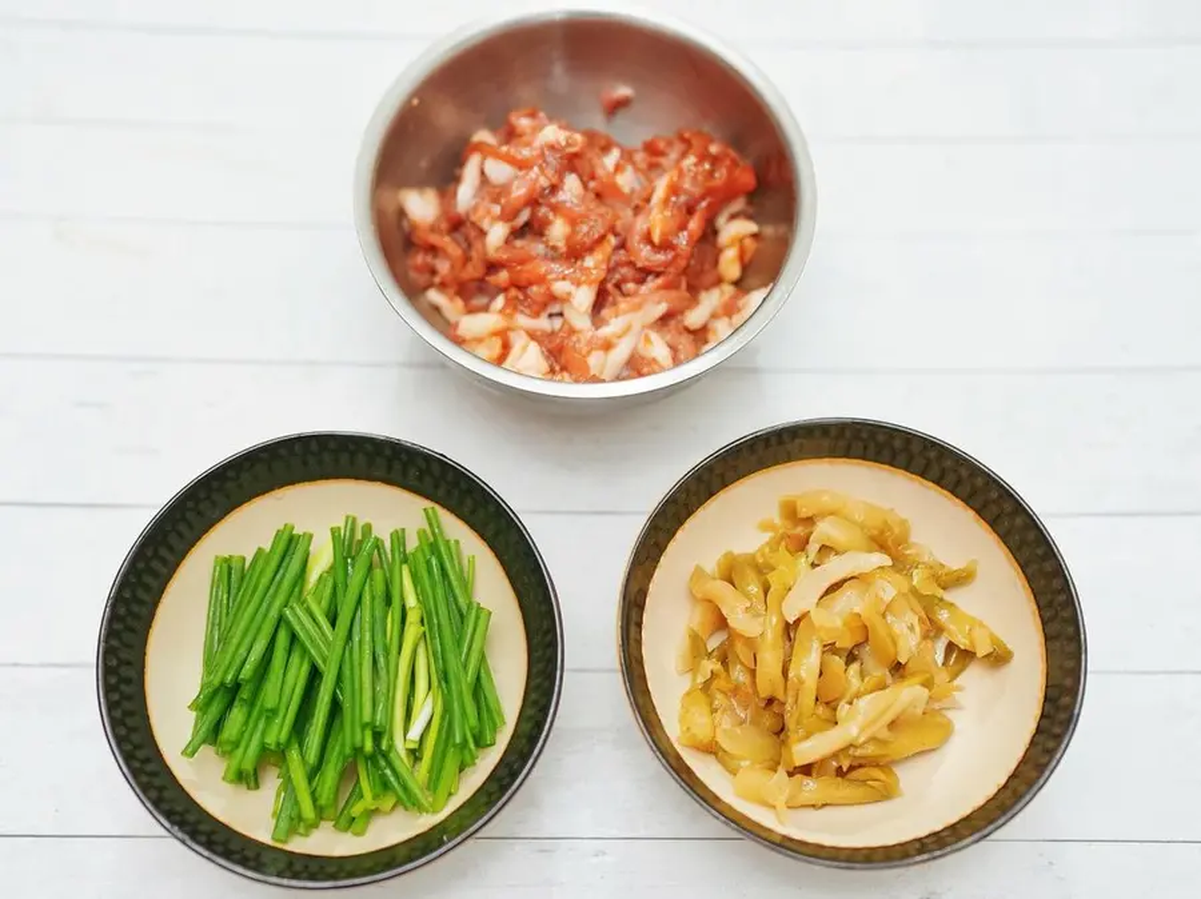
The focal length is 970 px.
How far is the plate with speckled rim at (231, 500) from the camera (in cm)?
35.1
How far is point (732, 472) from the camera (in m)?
0.355
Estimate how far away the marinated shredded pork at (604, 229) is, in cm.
41.7
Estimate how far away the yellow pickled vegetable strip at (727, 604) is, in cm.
35.3
